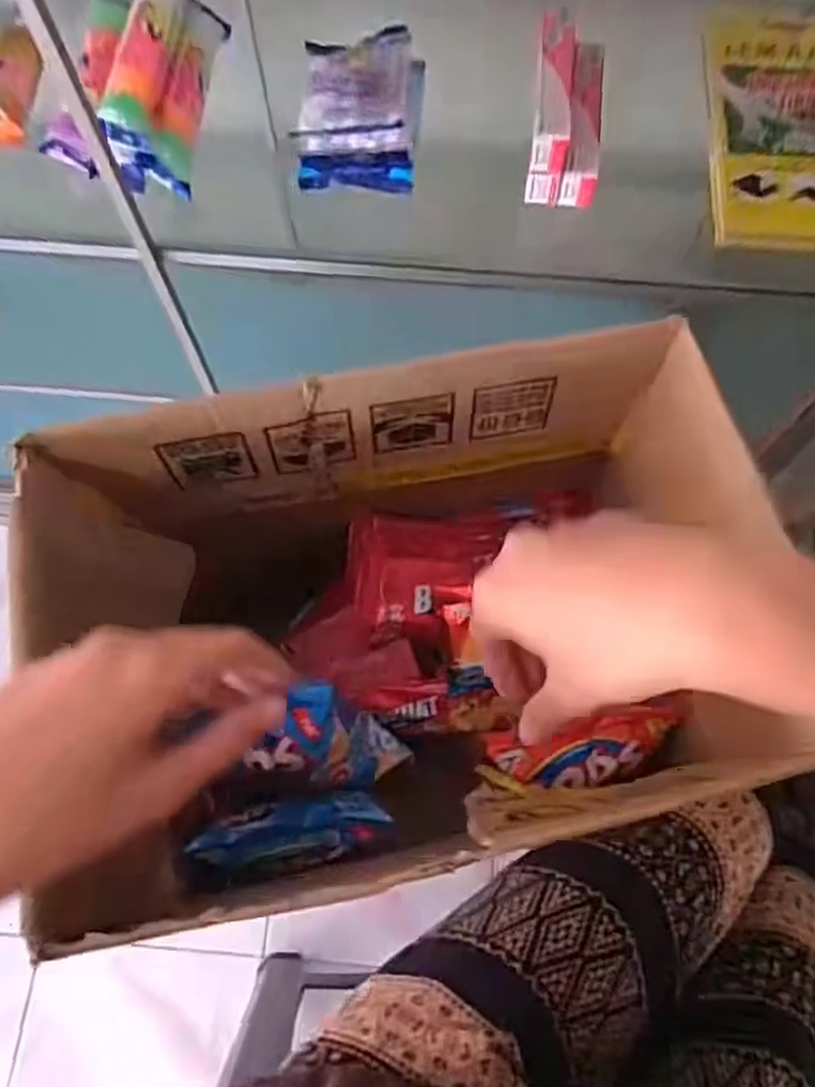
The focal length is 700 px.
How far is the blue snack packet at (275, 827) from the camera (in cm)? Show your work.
Endpoints: (183, 848), (393, 820)
Physical span ≈ 13.5 cm
Span in the image = √((393 − 183)² + (848 − 820)²) = 212 px
Distance = focal length × physical span / span in the image = 700 × 13.5 / 212 = 44.6 cm
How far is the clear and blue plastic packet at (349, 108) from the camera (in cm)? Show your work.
Endpoints: (395, 24), (395, 194)
Physical span ≈ 14.6 cm
Span in the image = 194 − 24 = 170 px
Distance = focal length × physical span / span in the image = 700 × 14.6 / 170 = 60.1 cm
